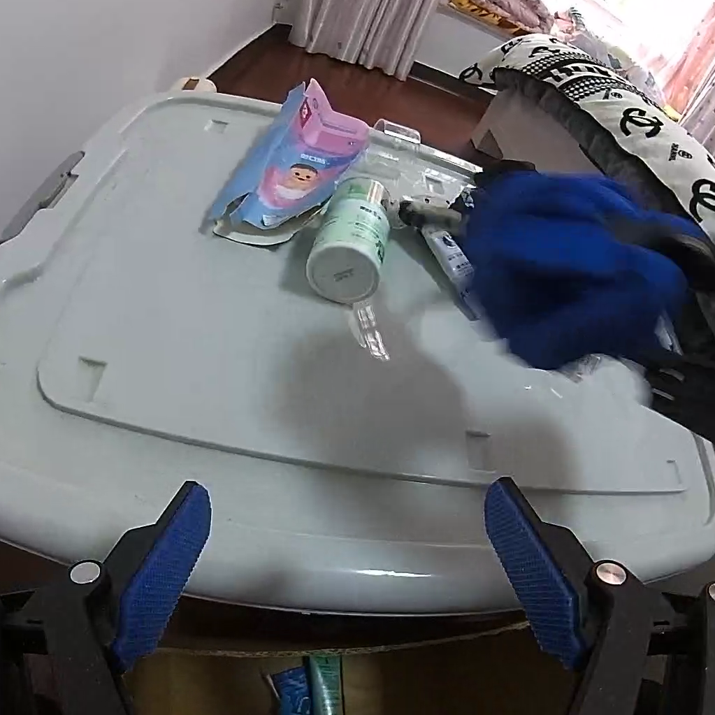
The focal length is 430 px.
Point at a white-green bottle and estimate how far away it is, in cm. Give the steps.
Pixel: (351, 246)
Endpoints: (316, 232), (386, 248)
Size in the image = √((386 − 316)² + (248 − 232)²) = 72 px
Physical size ≈ 4.5 cm
Distance from the camera = focal length × physical size ÷ size in the image = 430 × 4.5 ÷ 72 = 26.9 cm
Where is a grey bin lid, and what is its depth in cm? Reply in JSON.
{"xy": [207, 358], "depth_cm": 22.3}
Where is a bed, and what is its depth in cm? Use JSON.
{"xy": [662, 127], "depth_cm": 54.8}
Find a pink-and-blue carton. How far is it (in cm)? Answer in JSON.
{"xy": [291, 162], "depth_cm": 30.4}
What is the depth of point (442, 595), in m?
0.193
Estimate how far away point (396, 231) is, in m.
0.340
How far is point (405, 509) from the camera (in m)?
0.214
